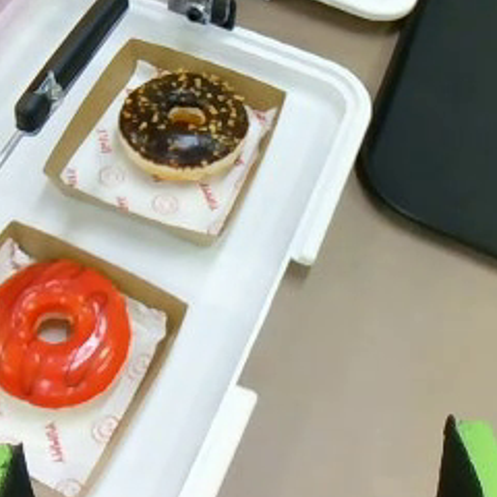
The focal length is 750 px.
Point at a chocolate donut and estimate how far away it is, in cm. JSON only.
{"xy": [185, 119], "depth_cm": 53.4}
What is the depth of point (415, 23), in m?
0.643
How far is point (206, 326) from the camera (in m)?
0.479
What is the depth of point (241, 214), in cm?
52.7
